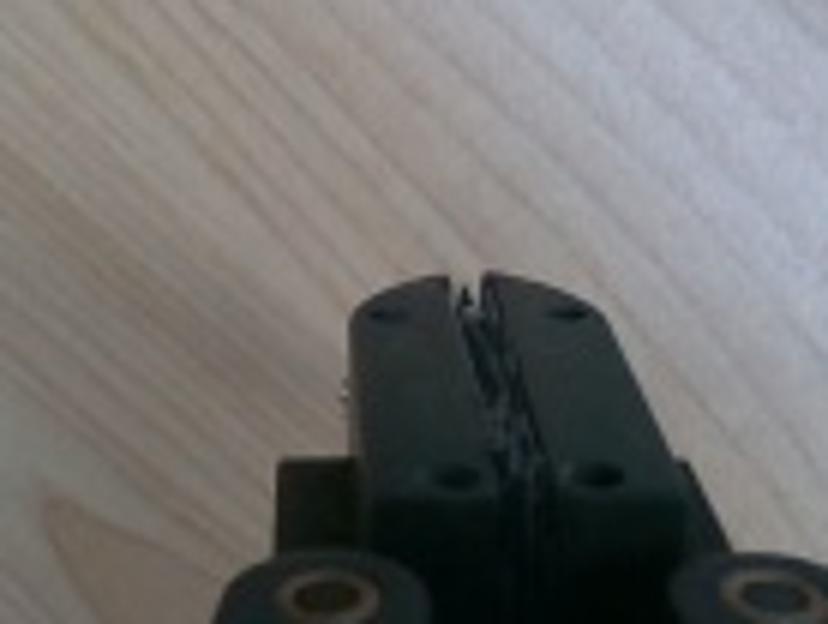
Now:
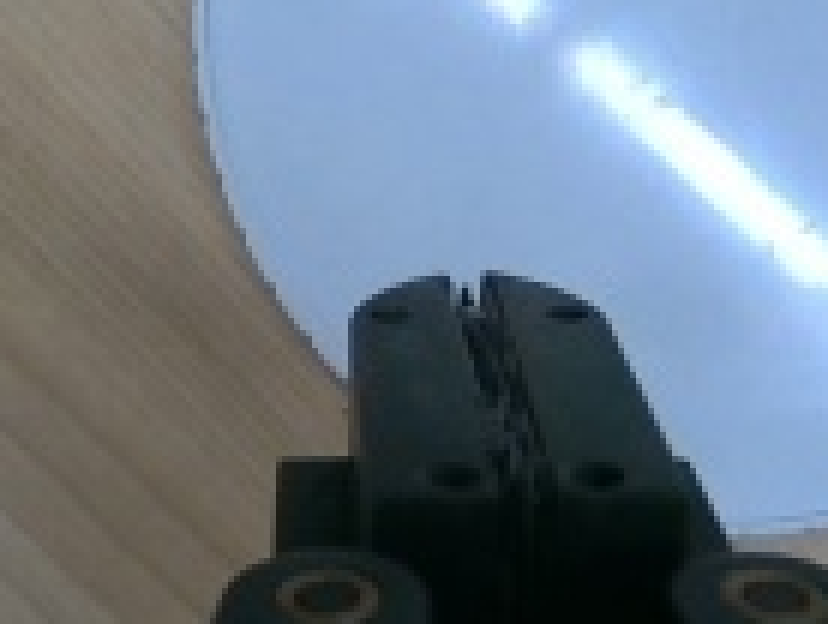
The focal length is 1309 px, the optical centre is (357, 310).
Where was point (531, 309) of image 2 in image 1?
on the gripper
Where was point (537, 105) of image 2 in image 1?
out of view
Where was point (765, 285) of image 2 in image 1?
out of view
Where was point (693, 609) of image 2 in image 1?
on the gripper
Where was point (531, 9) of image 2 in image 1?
out of view
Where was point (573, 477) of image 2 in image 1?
on the gripper
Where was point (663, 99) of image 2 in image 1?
out of view
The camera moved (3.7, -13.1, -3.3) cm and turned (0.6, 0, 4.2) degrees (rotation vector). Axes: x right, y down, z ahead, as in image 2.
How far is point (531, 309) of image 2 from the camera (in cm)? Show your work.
Match in image 1: it moves with the camera, so can't triangulate
Estimated depth ≈ 11.8 cm
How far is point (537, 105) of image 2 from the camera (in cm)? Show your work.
Match in image 1: out of view, so can't triangulate
Estimated depth ≈ 21.3 cm
